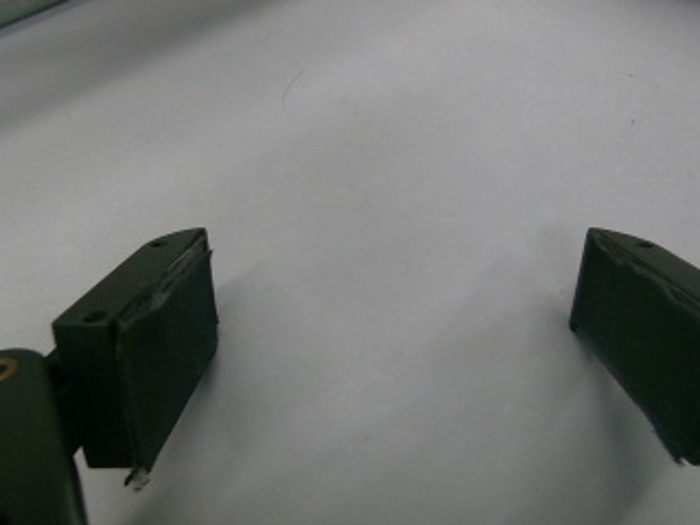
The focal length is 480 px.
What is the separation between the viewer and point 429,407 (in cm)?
9.6

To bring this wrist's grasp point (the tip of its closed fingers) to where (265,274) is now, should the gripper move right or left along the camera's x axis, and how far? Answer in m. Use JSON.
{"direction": "left", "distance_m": 0.033}

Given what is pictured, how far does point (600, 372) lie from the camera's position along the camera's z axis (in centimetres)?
9.8

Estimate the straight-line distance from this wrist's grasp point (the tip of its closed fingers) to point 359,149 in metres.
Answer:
0.036

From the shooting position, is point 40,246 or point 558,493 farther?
point 40,246

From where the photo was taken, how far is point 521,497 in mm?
88

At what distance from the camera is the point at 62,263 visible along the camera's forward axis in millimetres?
112

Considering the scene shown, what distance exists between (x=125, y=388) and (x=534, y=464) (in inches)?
2.94

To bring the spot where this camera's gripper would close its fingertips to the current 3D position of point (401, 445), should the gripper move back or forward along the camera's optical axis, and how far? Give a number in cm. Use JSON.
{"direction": "back", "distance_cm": 1.8}

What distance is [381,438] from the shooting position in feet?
0.307

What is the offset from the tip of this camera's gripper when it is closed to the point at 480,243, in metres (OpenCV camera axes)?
(0.017, -0.006, 0.001)

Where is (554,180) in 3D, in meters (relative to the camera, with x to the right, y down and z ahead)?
(0.052, -0.021, 0.119)

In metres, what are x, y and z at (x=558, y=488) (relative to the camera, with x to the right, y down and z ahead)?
(0.040, 0.043, 0.089)

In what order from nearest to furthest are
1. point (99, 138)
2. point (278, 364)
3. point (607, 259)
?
point (607, 259) < point (278, 364) < point (99, 138)

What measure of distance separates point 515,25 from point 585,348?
4.01 inches

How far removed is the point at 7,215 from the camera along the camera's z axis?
118mm

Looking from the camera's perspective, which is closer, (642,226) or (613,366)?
(613,366)

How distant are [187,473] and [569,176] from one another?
4.38 inches

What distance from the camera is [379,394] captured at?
0.319 ft

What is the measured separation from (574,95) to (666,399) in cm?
9.6

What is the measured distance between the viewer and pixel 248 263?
0.111m

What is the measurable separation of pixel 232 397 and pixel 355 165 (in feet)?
0.208

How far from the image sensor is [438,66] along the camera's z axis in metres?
0.137

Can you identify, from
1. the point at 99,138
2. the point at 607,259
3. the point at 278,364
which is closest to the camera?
the point at 607,259

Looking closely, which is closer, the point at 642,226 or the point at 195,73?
the point at 642,226

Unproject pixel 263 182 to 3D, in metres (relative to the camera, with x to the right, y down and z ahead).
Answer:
(-0.022, -0.020, 0.121)

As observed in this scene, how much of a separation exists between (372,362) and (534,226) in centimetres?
5.2
